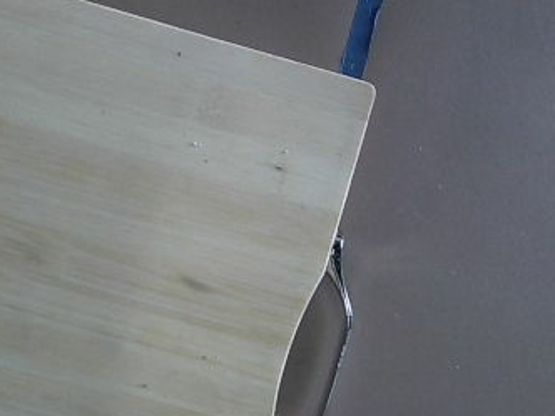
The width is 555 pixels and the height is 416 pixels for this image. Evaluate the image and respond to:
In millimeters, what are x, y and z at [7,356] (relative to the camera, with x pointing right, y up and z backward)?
(-112, -62, -323)

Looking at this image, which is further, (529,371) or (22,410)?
(529,371)

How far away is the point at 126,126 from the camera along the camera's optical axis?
1.037ft

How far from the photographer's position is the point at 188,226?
12.64 inches

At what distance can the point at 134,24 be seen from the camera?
31.4cm

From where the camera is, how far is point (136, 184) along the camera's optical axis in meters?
0.318

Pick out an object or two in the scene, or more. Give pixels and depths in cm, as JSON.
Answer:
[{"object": "metal handle", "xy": [348, 311], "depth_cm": 33.8}]

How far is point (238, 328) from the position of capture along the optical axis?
32.7 centimetres

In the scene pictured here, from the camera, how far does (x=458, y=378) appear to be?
0.345 meters

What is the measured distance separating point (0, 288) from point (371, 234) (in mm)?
158

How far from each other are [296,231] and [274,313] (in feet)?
0.117

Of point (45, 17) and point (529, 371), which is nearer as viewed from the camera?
point (45, 17)

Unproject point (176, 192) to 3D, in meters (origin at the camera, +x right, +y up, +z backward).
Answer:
(-0.042, 0.006, -0.320)

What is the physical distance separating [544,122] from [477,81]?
35 millimetres

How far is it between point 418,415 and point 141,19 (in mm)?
208

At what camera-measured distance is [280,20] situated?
1.066ft

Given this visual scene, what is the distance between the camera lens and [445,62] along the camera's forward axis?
0.330 meters
